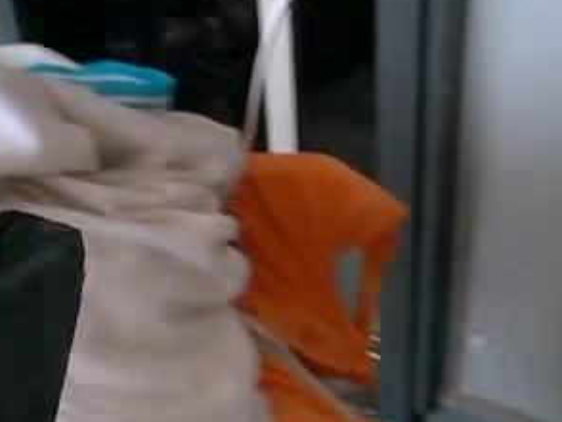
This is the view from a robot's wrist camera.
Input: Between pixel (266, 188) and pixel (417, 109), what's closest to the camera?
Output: Pixel (266, 188).
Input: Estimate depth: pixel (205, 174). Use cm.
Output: 33.5cm.
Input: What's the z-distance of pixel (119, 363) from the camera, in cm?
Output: 27.8cm.
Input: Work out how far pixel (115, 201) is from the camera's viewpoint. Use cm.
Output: 29.7cm.
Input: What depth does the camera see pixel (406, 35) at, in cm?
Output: 79.3cm.
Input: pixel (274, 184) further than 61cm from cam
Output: Nope.
